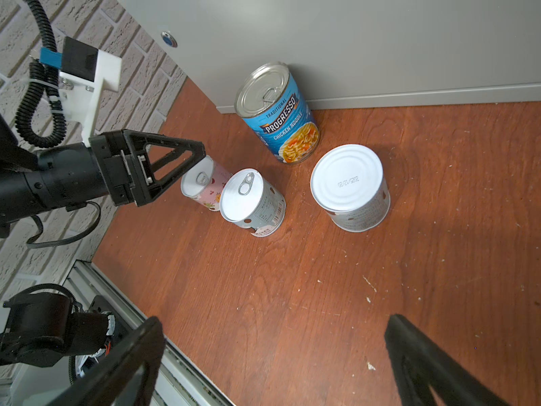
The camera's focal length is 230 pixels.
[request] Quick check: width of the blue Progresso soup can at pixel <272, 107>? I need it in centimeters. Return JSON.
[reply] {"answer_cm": 7.9}
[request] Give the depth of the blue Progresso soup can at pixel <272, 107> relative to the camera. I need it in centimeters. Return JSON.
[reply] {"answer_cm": 27.6}
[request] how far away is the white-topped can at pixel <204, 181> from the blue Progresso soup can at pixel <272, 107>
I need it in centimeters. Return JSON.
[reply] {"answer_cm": 16.5}
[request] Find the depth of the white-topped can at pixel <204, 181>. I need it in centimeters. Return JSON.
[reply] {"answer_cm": 37.1}
